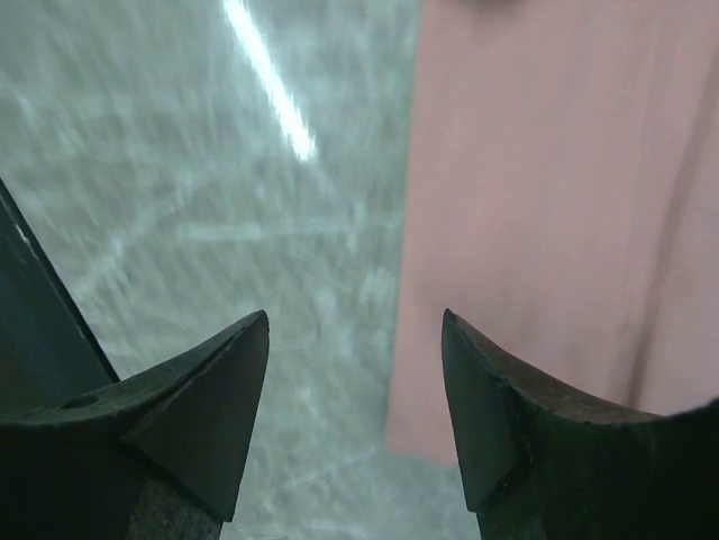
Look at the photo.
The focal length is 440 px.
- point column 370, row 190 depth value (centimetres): 25.6
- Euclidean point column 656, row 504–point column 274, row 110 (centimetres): 25.6
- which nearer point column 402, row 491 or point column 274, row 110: point column 274, row 110
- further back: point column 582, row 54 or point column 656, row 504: point column 582, row 54
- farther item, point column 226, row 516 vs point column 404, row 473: point column 404, row 473
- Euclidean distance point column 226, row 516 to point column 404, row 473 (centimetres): 21.1
